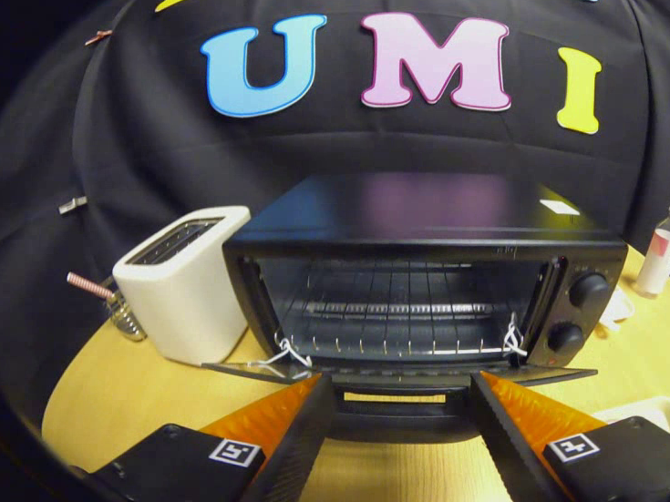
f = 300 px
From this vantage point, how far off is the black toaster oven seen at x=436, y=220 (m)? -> 0.225
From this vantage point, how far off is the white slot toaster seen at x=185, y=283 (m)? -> 0.289
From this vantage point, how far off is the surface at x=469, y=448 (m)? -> 0.197
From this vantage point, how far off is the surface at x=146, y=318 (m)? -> 0.301
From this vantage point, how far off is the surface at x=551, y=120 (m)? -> 0.550
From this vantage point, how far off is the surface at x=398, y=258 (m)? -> 0.197
